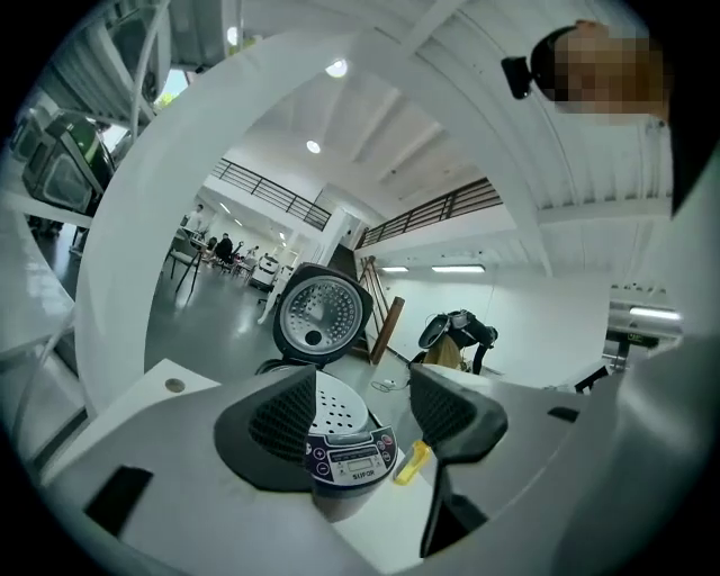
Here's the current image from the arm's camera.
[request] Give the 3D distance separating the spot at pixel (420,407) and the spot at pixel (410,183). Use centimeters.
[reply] 662.6
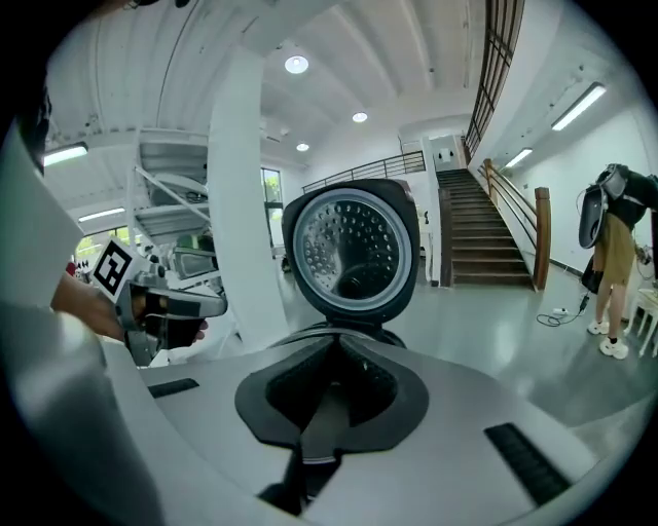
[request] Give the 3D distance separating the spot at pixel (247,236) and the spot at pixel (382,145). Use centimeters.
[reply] 619.7
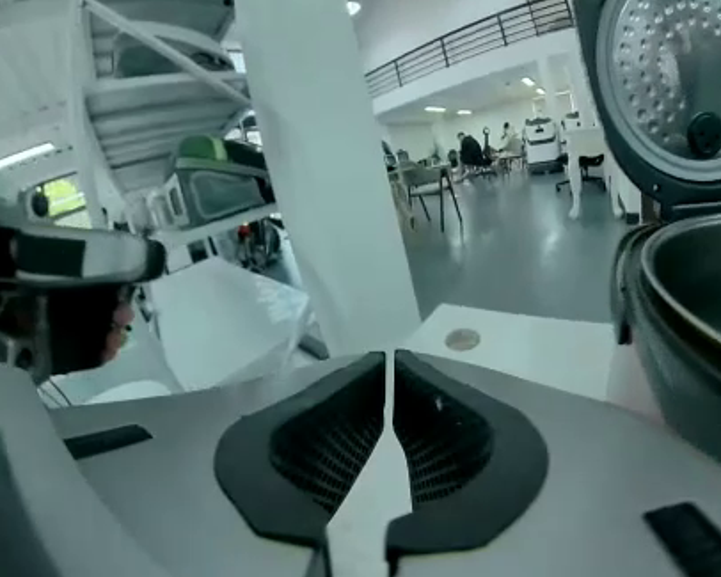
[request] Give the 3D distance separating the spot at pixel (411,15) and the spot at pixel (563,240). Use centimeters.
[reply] 607.7
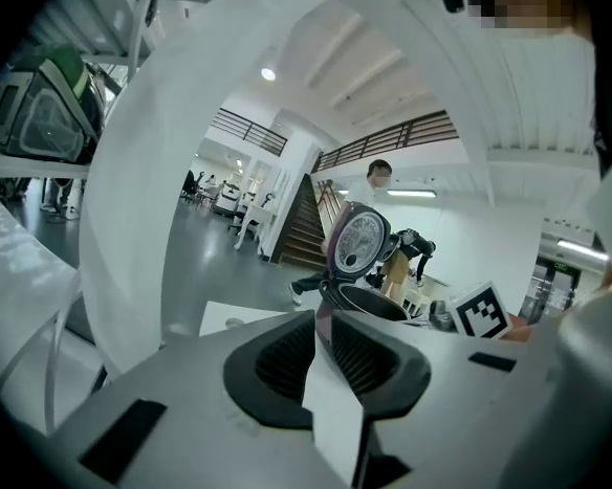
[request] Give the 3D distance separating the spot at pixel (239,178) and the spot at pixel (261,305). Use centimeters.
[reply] 514.6
